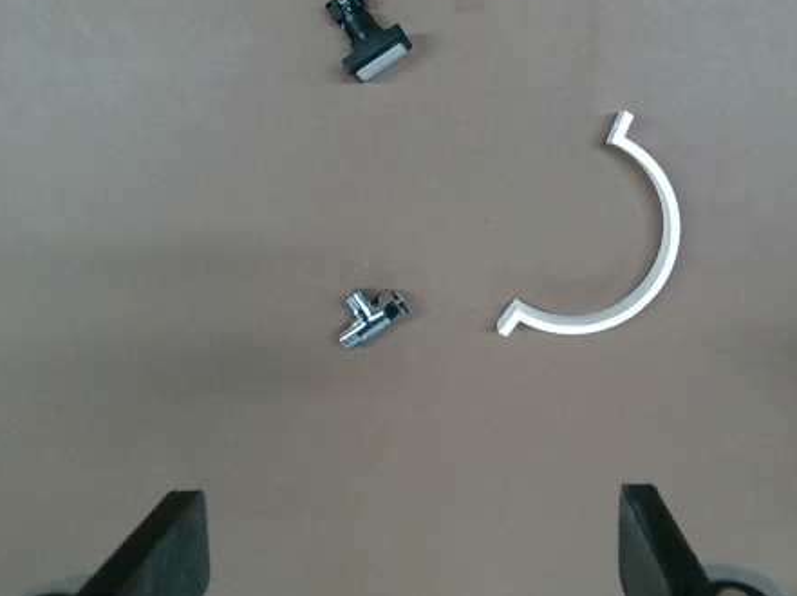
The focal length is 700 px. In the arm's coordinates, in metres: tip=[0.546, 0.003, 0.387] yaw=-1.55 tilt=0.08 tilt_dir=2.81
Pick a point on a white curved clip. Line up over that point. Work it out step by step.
White curved clip: pixel (521, 313)
Where the gripper would land: (461, 236)
Error right in the picture ≈ 0.045 m
Error up in the picture ≈ -0.058 m
Picture right, in the arm's axes = (cos(yaw), sin(yaw)) = (cos(-1.55), sin(-1.55)) = (0.021, -1.000)
Picture up, in the arm's axes = (-sin(yaw), cos(yaw)) = (1.000, 0.021)
Move = error right * picture right + error up * picture up = 0.045 * (0.021, -1.000) + (-0.058) * (1.000, 0.021) = (-0.057, -0.046) m
Goal = tip + move = (0.546, 0.003) + (-0.057, -0.046) = (0.489, -0.043) m
Length of the move = sqrt((-0.057)^2 + (-0.046)^2) = 0.073 m
Already lined up (within 0.02 m)? 0.073 >= 0.02, so no
